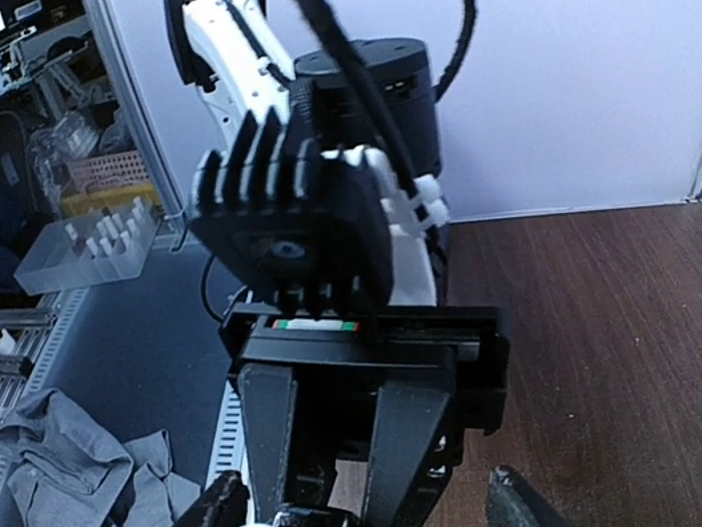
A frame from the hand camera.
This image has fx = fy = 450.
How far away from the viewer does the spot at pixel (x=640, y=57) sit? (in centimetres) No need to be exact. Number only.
56
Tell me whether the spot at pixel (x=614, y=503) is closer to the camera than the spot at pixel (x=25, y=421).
Yes.
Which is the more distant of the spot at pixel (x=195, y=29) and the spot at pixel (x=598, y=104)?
spot at pixel (x=598, y=104)
